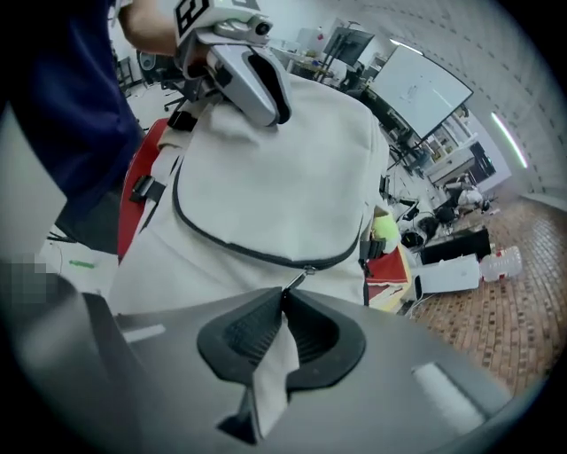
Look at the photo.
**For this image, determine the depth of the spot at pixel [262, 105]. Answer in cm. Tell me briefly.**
That's 10.6 cm.

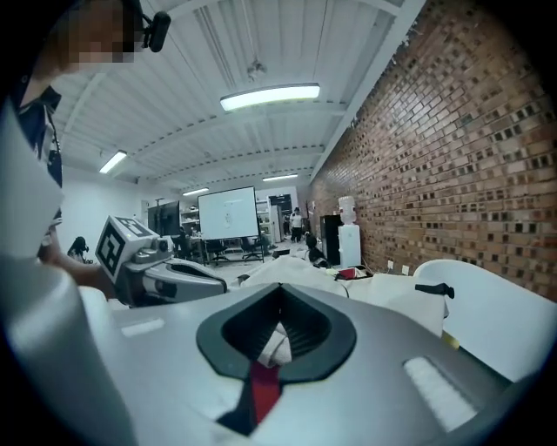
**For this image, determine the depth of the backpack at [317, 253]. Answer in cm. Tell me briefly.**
That's 196.0 cm.

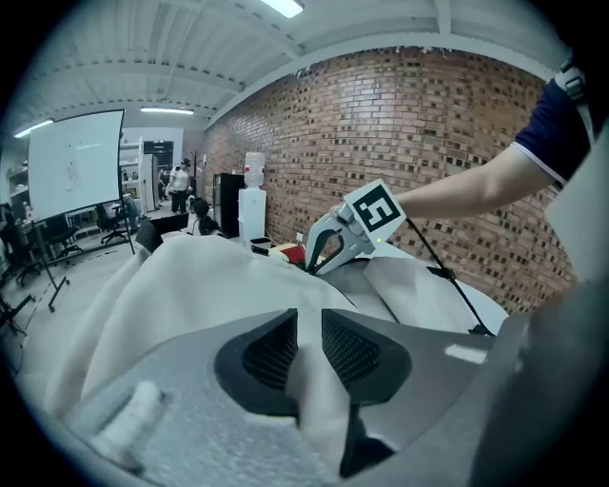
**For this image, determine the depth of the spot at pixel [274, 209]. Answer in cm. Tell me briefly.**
That's 182.5 cm.

